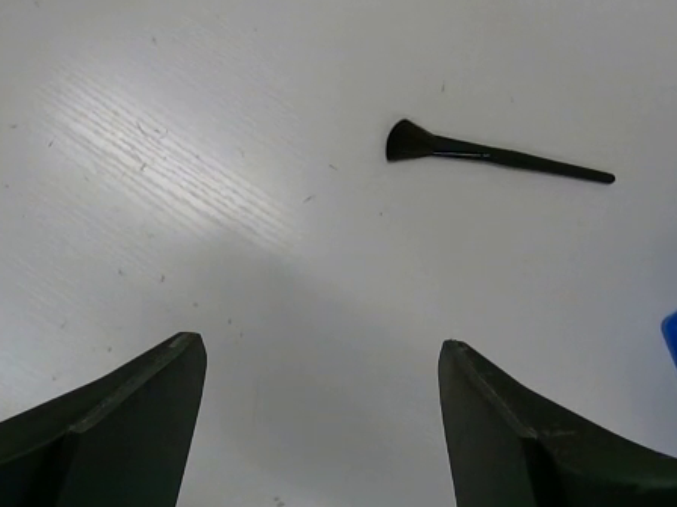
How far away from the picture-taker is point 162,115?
15.16 inches

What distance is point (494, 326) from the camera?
430 millimetres

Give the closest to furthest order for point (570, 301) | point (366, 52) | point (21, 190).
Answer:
point (21, 190) → point (366, 52) → point (570, 301)

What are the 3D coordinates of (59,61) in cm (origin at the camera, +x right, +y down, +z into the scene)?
(-17.3, -12.0, 37.3)

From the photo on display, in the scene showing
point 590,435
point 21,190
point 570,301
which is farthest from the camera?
point 570,301

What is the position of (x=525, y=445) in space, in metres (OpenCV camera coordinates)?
(0.025, 0.026, 0.078)

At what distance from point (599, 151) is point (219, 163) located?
10.83 inches

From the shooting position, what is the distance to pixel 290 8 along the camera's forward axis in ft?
1.305

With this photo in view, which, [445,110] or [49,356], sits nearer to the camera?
[49,356]

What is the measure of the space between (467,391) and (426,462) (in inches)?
13.40

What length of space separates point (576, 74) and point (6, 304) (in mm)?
420

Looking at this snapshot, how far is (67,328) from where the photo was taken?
378mm

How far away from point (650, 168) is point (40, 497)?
0.475 meters

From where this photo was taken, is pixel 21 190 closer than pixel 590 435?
No

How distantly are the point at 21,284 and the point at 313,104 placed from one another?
0.722 ft

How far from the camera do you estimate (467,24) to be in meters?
0.420

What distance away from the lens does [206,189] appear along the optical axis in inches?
15.41

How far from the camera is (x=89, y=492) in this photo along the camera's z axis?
85mm

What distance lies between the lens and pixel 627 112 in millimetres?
443

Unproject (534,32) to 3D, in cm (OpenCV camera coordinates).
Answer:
(14.0, -15.8, 42.9)

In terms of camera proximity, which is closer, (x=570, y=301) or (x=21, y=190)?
(x=21, y=190)

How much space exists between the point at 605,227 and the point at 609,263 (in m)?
0.028

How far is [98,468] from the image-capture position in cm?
8.8
